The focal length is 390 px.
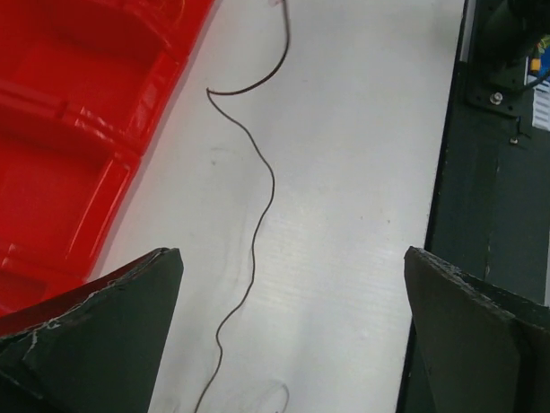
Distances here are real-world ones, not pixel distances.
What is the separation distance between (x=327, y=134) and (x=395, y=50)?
14.4 cm

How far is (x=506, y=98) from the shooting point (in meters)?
0.45

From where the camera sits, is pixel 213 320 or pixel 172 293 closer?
pixel 172 293

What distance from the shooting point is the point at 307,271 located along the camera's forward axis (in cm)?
37.9

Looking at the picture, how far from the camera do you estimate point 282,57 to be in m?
0.45

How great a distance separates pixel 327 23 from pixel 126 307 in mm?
448

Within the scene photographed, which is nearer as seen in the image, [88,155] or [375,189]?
[88,155]

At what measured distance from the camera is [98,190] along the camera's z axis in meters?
0.34

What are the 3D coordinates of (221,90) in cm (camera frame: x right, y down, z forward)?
(-5.8, -12.7, 43.0)

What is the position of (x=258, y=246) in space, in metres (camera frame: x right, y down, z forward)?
(-0.015, 0.039, 0.383)

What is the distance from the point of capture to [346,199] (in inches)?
15.85

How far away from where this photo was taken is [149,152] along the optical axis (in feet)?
1.32

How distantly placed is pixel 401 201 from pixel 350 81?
15.1cm

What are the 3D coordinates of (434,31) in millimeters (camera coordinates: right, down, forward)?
(199, -217, 473)

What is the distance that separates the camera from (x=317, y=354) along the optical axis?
358mm

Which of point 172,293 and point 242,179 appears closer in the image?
point 172,293

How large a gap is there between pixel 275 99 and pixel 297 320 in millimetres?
236

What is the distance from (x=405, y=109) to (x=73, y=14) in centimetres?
35.9

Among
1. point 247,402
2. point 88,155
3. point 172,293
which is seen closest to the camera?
point 172,293

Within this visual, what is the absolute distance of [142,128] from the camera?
1.215ft

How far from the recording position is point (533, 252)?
400 millimetres

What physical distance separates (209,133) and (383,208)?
7.82 inches

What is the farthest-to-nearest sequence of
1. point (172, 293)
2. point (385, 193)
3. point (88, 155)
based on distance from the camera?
1. point (385, 193)
2. point (88, 155)
3. point (172, 293)
